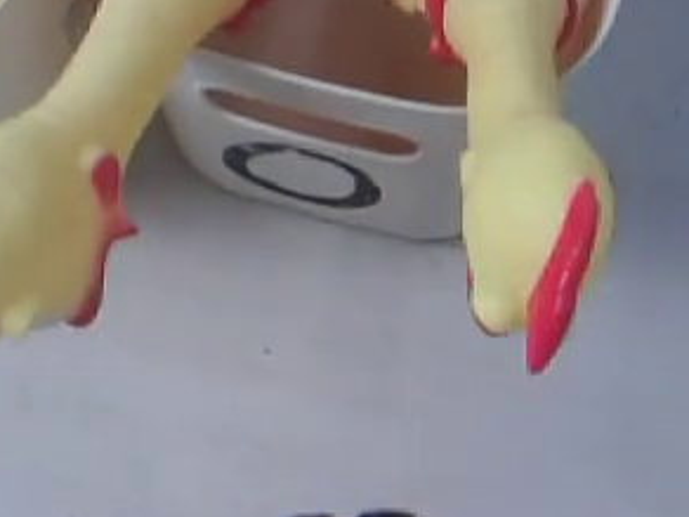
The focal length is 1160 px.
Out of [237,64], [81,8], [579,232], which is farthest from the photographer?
[81,8]

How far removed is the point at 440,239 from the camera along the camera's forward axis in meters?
0.493

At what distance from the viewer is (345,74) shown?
0.523 m

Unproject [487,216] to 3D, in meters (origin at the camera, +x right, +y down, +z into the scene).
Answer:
(0.034, -0.010, 0.278)

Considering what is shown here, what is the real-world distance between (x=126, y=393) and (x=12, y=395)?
46 mm

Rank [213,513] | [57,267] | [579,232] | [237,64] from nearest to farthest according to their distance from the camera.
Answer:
1. [579,232]
2. [57,267]
3. [237,64]
4. [213,513]

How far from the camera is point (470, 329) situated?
484 millimetres

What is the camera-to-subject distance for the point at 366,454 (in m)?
0.465

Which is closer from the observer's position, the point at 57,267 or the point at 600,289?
the point at 57,267

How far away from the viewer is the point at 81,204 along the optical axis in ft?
0.999

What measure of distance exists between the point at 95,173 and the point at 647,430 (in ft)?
0.870

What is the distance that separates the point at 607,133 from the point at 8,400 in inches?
11.04

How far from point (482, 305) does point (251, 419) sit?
21.2 centimetres

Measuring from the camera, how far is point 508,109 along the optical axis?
1.005 ft

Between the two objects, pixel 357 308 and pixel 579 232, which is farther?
pixel 357 308

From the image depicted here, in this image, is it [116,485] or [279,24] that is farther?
[279,24]

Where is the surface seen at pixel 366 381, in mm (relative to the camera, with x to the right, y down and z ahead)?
(9, 50, 476)

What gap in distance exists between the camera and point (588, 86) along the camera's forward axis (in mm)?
525

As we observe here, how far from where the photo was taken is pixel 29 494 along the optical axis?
1.503 ft

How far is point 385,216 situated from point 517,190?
0.632 feet

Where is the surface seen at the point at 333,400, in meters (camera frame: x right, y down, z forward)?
(-0.004, 0.058, 0.473)

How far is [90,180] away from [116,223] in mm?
17

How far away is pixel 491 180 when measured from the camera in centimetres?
28.2
